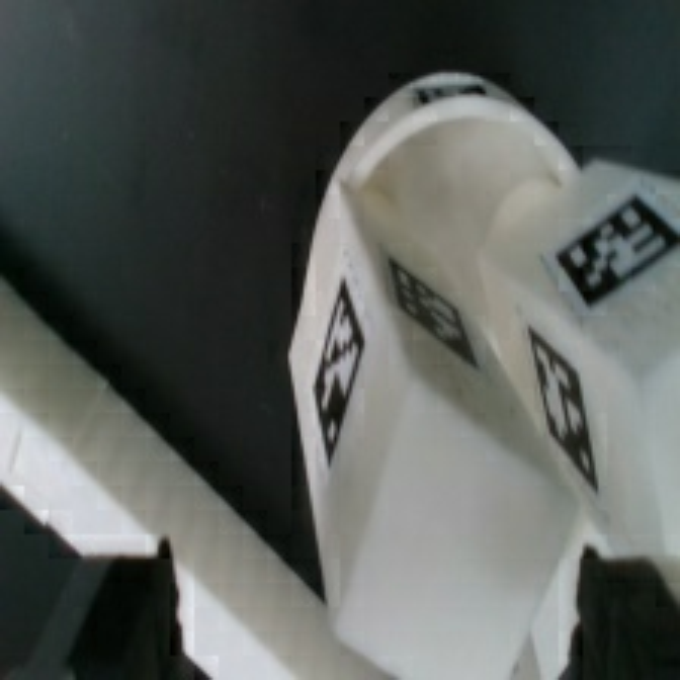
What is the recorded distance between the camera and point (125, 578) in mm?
74

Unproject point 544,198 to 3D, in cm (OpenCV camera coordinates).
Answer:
(6.1, -2.3, 14.7)

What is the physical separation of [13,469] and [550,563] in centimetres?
17.4

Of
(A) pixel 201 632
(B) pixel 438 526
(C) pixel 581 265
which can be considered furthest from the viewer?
(A) pixel 201 632

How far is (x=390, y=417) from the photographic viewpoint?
8.8 centimetres

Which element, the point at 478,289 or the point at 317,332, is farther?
the point at 478,289

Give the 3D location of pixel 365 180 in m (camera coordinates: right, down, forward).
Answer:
(0.007, -0.027, 0.150)

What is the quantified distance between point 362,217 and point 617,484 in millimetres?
70

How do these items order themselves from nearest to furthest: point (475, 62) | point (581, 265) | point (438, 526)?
point (438, 526), point (581, 265), point (475, 62)

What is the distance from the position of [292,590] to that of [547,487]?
14.0 cm

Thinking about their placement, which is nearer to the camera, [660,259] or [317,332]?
[660,259]

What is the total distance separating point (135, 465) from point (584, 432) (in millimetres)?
155

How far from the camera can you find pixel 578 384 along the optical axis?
4.22 inches

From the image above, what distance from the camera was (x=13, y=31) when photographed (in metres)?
0.17

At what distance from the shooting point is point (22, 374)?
0.17 metres

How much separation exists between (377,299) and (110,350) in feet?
0.44

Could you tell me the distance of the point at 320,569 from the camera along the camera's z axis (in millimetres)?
212

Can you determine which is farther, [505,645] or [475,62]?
[475,62]

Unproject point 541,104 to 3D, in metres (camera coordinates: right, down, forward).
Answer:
(0.067, -0.044, 0.163)

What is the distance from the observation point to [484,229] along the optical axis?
164mm

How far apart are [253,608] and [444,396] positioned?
128 millimetres

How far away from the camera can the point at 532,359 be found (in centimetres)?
12.7

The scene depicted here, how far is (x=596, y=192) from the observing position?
5.09 inches
